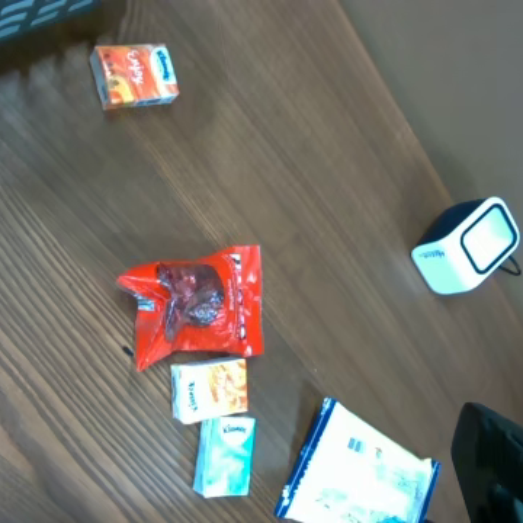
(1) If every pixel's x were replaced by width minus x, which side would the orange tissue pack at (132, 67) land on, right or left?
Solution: right
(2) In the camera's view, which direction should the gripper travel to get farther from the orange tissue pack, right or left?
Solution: right
